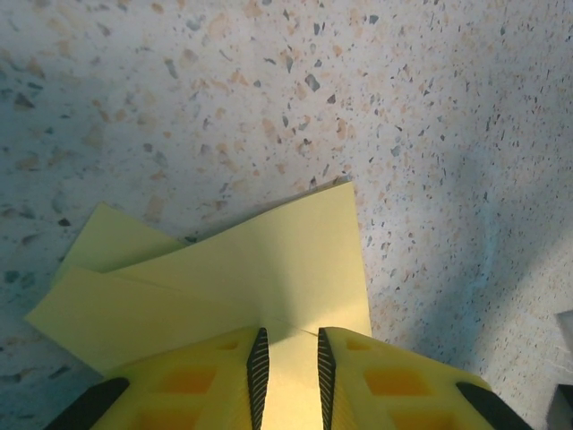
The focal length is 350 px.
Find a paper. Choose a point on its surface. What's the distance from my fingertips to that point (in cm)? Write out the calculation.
Where the fingertips would meet: pixel (291, 342), depth ≈ 9.3 cm
Paper: pixel (114, 241), depth ≈ 6.7 cm
Ahead = object depth − fingertip depth = 6.7 − 9.3 = -2.6 cm
Right of the fingertips ≈ -3.5 cm
Down from the fingertips ≈ -2.9 cm
Straight-line distance = √(ahead² + right² + down²) = √((-2.6)² + (-3.5)² + (-2.9)²) = 5.2 cm
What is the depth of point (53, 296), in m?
0.063
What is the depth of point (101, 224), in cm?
6.5
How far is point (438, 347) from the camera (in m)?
0.159
